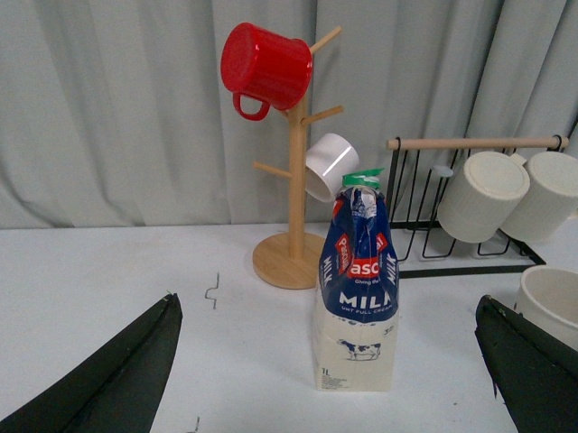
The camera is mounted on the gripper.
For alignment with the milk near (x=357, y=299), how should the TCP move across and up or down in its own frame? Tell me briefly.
Approximately 42 mm to the right and 116 mm down.
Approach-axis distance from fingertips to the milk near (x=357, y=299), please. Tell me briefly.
It's 128 mm.
